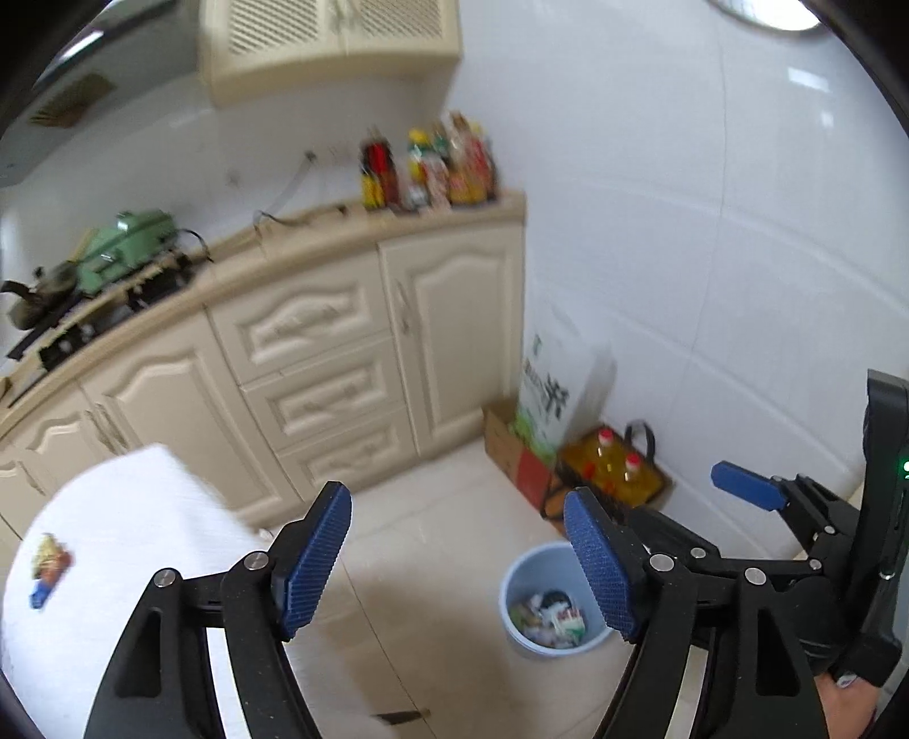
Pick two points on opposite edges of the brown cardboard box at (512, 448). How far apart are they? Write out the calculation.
Physical span: about 34.8 cm
Edges: (490, 403), (540, 506)
Span in the image = sqrt((540 - 490)^2 + (506 - 403)^2) = 114 px
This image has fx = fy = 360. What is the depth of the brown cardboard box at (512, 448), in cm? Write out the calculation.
Depth = focal length * physical span / span in the image = 360 * 34.8 / 114 = 109.9 cm
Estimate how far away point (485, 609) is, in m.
0.765
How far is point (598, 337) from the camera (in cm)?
81.0
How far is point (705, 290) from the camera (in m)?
0.512
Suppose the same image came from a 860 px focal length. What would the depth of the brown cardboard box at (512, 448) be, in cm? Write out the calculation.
Depth = focal length * physical span / span in the image = 860 * 34.8 / 114 = 262.5 cm
